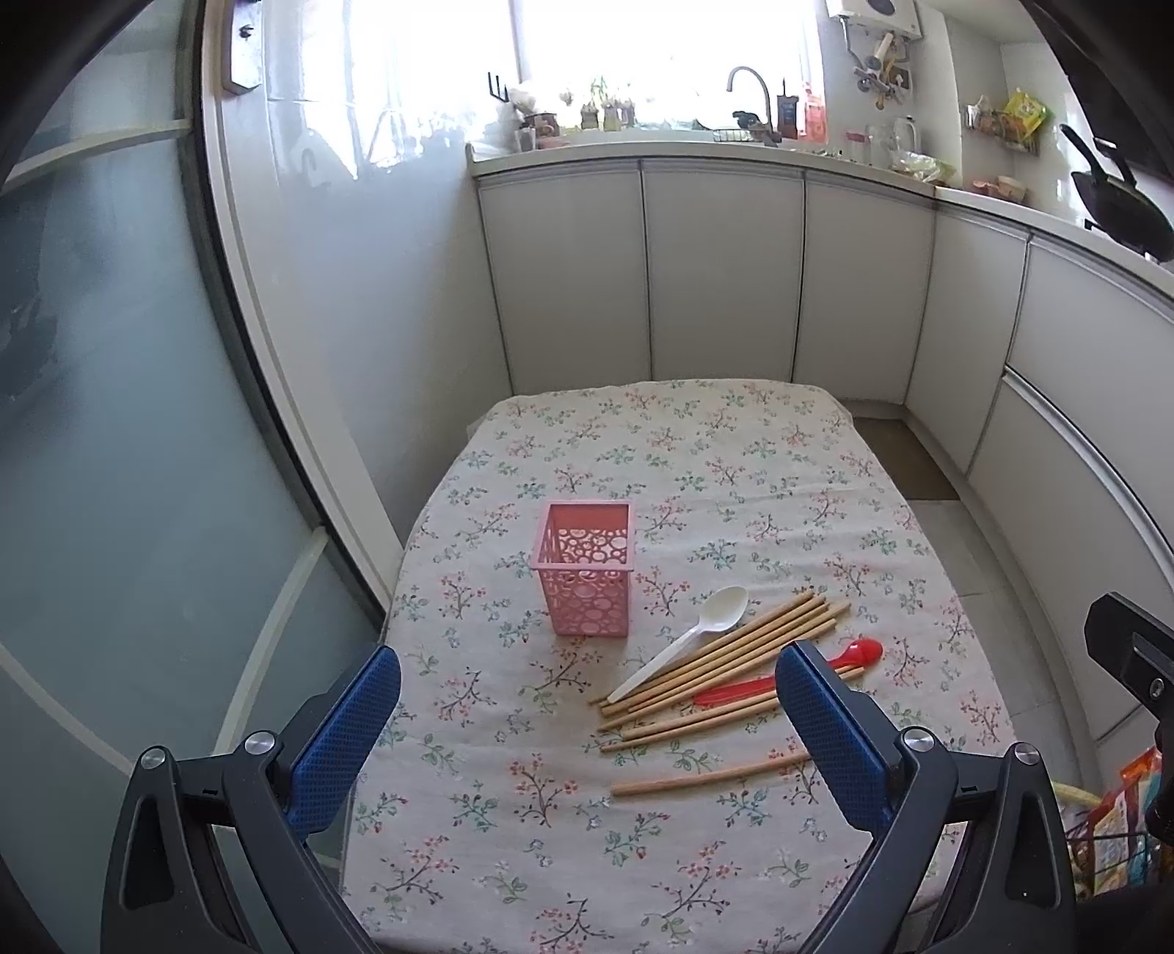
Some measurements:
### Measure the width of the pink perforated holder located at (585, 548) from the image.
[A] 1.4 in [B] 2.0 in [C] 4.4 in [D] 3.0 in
D

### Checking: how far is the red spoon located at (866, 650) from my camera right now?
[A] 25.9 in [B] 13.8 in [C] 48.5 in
B

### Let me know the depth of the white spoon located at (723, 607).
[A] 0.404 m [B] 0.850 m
A

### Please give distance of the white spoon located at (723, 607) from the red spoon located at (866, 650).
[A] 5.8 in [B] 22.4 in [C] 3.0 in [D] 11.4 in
A

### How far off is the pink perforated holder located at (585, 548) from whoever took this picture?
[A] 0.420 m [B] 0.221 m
A

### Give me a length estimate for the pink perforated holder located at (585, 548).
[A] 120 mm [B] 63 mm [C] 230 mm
A

